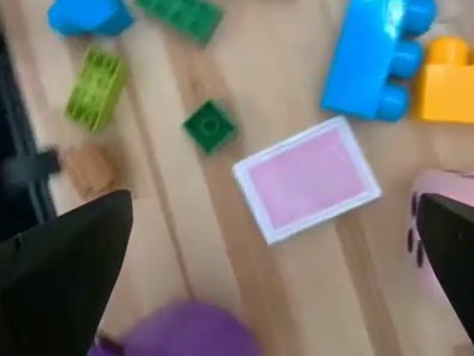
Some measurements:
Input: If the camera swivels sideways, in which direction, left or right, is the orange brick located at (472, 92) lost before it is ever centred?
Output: Left
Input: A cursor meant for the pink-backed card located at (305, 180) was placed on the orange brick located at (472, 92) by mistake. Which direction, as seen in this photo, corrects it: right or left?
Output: Left
